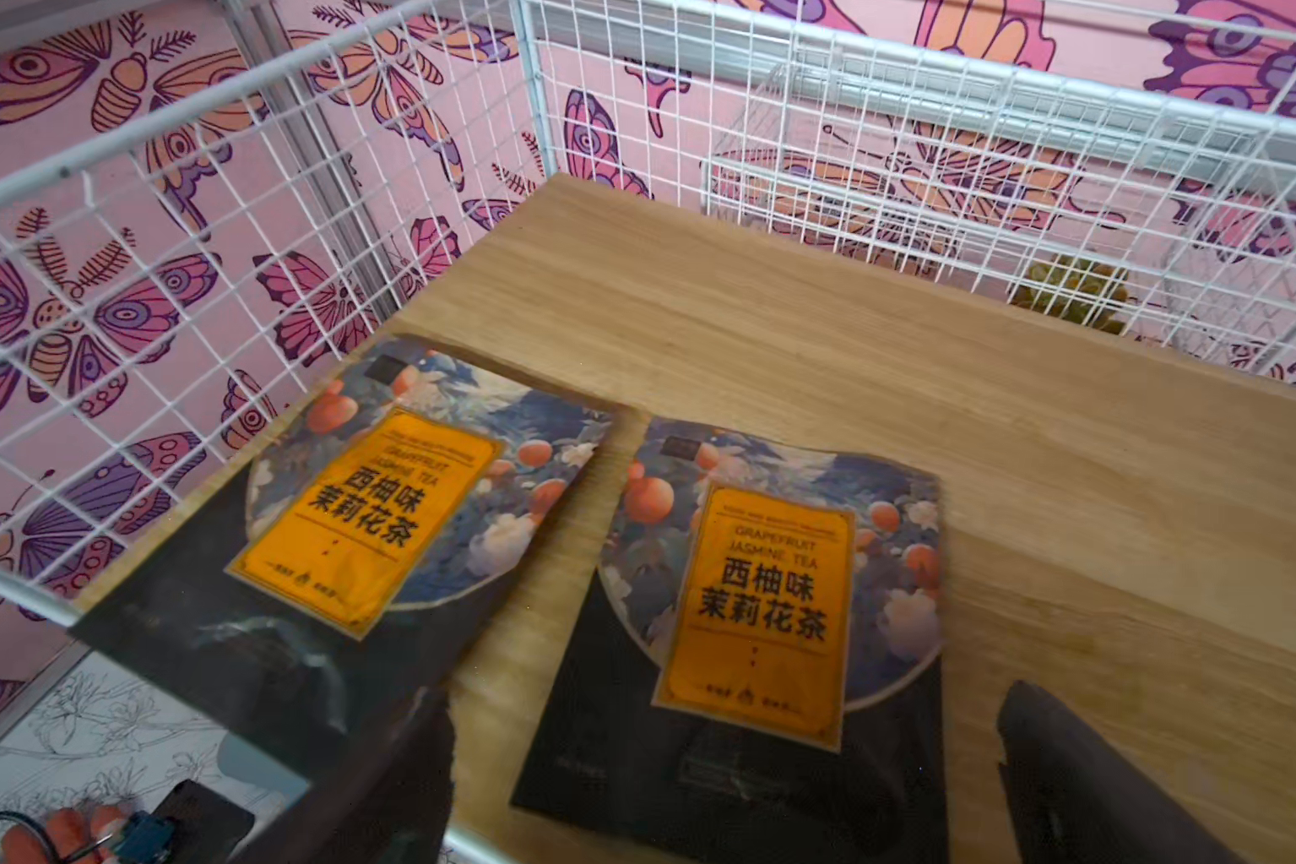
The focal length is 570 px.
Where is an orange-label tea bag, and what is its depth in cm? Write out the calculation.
Location: (761, 614)
Edge pixels: (745, 725), (801, 505)
Span in the image = √((801 − 745)² + (725 − 505)²) = 227 px
Actual span ≈ 4.9 cm
Depth = focal length × actual span / span in the image = 570 × 4.9 / 227 = 12.3 cm
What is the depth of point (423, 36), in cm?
50.5
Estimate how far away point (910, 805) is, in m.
0.11
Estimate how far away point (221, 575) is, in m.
0.12
